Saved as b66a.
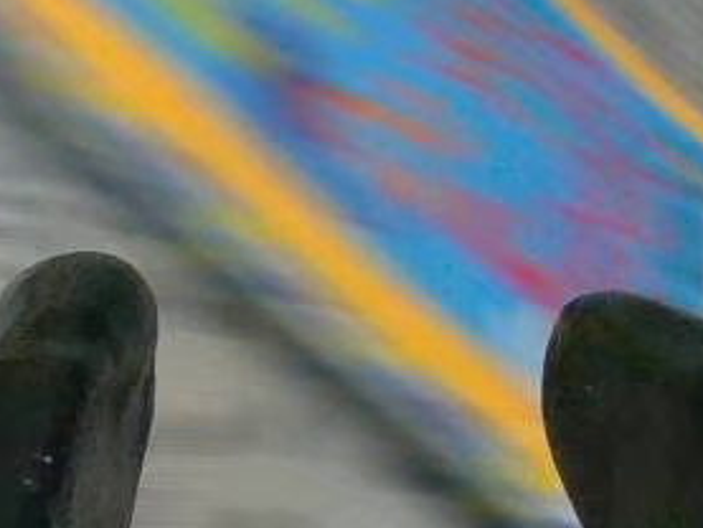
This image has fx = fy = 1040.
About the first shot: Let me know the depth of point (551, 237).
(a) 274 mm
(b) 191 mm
(b) 191 mm

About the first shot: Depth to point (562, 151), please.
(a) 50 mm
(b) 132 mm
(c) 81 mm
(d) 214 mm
(d) 214 mm

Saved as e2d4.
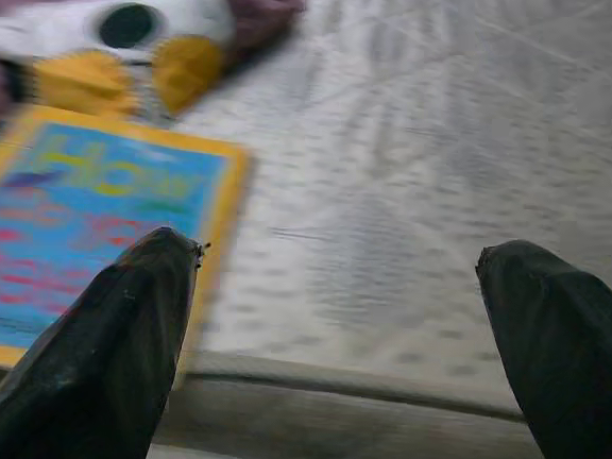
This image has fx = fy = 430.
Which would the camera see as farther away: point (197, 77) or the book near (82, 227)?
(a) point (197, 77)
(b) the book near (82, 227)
(a) point (197, 77)

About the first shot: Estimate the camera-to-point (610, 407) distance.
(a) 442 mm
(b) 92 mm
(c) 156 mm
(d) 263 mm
(b) 92 mm

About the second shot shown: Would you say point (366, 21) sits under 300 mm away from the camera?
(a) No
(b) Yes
(a) No

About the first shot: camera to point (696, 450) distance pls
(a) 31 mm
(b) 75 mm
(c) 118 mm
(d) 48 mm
(b) 75 mm

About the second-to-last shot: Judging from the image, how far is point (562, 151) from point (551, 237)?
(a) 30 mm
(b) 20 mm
(a) 30 mm

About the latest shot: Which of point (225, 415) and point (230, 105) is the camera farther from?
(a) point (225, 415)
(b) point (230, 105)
(b) point (230, 105)

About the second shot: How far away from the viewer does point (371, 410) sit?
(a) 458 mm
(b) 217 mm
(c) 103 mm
(b) 217 mm

